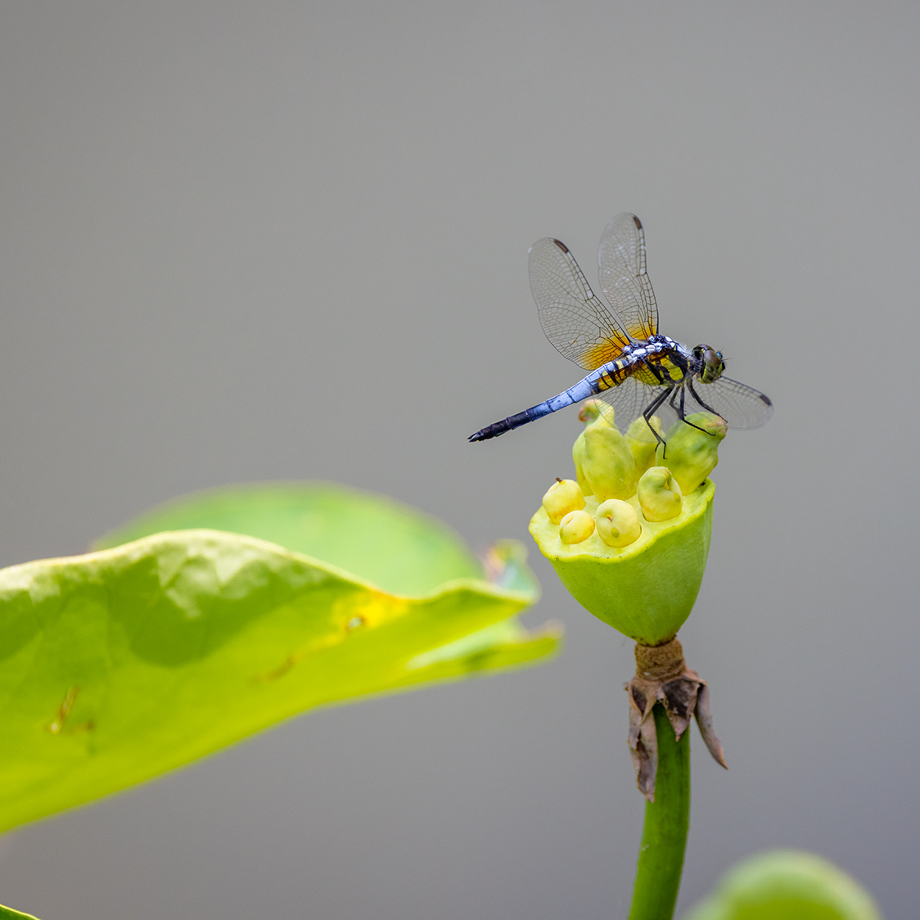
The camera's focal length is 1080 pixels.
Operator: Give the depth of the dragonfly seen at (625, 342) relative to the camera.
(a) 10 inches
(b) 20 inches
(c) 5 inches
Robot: c
